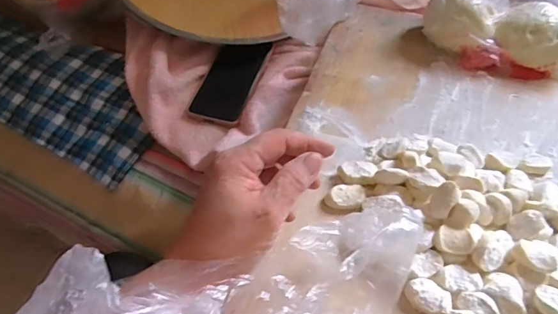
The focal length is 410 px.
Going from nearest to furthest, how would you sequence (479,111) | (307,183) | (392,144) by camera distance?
1. (307,183)
2. (392,144)
3. (479,111)

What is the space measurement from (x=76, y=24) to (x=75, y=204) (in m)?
0.28

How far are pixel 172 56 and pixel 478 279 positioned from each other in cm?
47.4

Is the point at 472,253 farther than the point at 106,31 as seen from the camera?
No

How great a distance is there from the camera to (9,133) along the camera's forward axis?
597 millimetres

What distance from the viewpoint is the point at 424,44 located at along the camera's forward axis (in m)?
0.58

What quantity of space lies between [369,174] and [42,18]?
20.97 inches

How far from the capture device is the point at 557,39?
515mm

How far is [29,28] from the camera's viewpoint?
2.233 ft

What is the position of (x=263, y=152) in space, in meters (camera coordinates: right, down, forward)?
(-0.011, -0.003, 0.275)

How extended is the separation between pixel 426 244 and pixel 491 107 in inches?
9.25

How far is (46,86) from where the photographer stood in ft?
2.00

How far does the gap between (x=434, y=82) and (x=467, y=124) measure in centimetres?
7.6

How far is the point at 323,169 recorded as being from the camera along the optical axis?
41.7 cm

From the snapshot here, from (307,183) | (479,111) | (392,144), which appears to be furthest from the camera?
(479,111)

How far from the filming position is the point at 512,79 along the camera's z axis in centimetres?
54.1

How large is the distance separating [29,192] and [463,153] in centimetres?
56.7

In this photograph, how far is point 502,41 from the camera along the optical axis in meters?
0.53

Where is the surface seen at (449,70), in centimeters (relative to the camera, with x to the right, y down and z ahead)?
(22.2, -11.2, 53.9)

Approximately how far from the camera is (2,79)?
624 mm

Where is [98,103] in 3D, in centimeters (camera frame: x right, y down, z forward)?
(-25.2, -7.5, 58.0)

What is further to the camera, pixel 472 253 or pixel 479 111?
pixel 479 111

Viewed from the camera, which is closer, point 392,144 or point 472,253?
point 472,253
